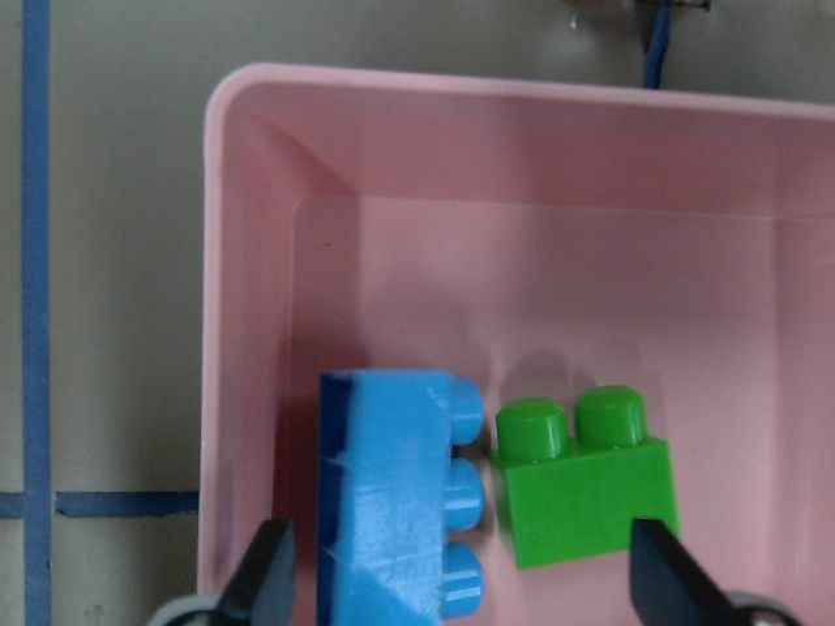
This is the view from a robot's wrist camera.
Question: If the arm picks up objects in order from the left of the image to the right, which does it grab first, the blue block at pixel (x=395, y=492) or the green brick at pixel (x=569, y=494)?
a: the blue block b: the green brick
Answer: a: the blue block

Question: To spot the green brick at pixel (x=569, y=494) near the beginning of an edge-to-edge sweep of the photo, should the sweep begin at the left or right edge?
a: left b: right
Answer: b: right

